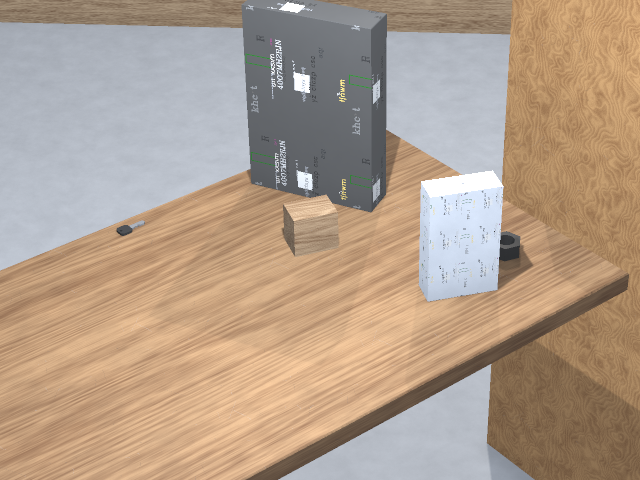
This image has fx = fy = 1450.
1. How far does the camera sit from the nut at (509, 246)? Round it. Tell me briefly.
Roughly 6ft.
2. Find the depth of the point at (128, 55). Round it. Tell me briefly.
It's roughly 15ft from the lens.
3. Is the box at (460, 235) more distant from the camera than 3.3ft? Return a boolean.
true
